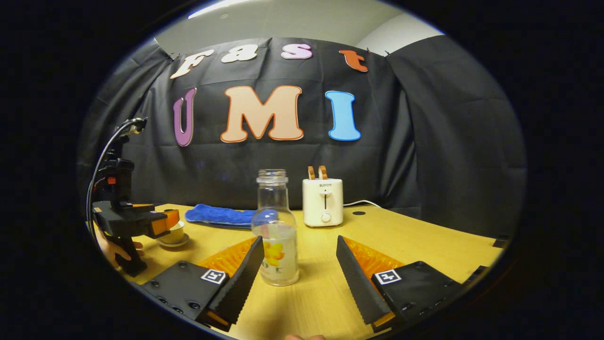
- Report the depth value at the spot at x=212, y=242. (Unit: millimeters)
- Approximately 323 mm.
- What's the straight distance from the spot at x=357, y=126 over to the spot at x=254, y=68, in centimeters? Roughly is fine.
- The distance is about 73 cm.
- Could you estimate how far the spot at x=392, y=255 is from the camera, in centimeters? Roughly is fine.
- About 25 cm from the camera.
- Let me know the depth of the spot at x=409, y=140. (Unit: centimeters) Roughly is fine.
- I'd estimate 68 cm.
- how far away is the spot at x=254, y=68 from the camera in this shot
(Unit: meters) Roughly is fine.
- 0.65 m, roughly.
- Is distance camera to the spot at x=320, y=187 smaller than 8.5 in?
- No
